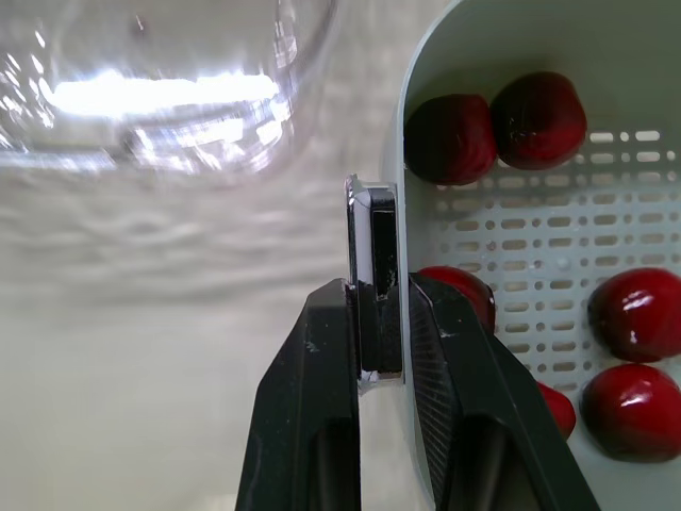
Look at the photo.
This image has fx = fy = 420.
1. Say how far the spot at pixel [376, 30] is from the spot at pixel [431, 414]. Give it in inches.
5.7 inches
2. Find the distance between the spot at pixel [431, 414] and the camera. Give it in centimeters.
7.0 centimeters
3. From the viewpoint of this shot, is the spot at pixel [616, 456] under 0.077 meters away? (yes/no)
no
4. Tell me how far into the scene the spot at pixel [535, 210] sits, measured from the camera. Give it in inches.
5.9 inches
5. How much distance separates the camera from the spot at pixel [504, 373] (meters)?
0.063 meters
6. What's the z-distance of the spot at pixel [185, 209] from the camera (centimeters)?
15.0 centimeters
